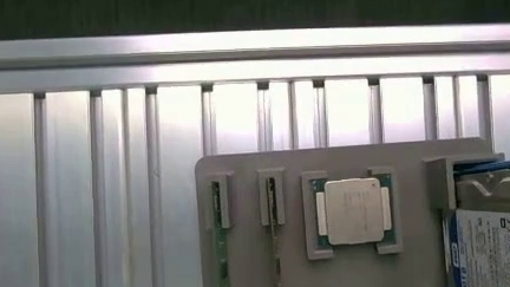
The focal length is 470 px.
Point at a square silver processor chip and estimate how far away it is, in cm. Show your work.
Pixel: (353, 200)
Endpoints: (350, 180), (357, 243)
Span in pixels = √((357 − 350)² + (243 − 180)²) = 63 px
Real span ≈ 4.2 cm
Distance = focal length × real span ÷ span in pixels = 470 × 4.2 ÷ 63 = 31.3 cm
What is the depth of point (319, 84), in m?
0.34
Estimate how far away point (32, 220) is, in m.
0.33
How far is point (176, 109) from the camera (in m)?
0.33
